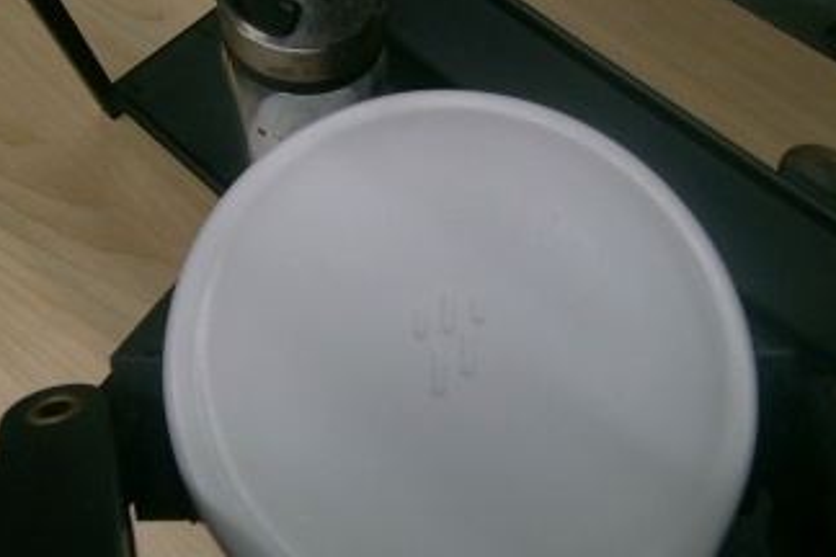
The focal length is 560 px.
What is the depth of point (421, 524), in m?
0.062
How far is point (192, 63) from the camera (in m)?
0.303
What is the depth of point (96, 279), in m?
0.259
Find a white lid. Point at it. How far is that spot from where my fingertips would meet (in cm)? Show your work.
Where the fingertips would meet: pixel (415, 280), depth ≈ 11.2 cm
White lid: pixel (460, 375), depth ≈ 6.8 cm
Forward = object depth - fingertip depth = 6.8 - 11.2 = -4.4 cm
Right of the fingertips ≈ 0.2 cm
Down from the fingertips ≈ 0.9 cm
Straight-line distance = sqrt(forward^2 + right^2 + down^2) = sqrt((-4.4)^2 + 0.2^2 + 0.9^2) = 4.5 cm
